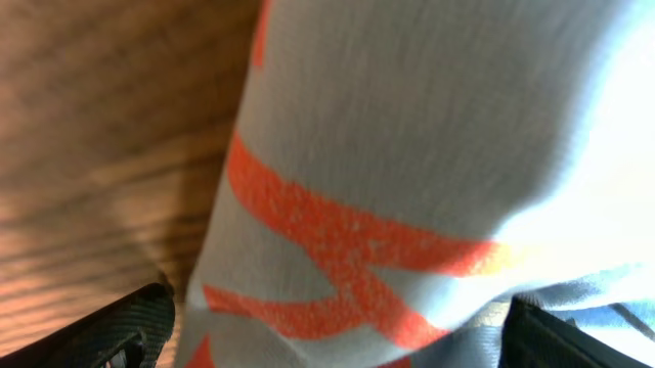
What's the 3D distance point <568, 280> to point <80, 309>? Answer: About 134 mm.
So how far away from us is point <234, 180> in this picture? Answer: It's 70 mm away.
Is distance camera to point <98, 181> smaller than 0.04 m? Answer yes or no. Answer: no
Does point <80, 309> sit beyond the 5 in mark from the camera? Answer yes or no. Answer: no
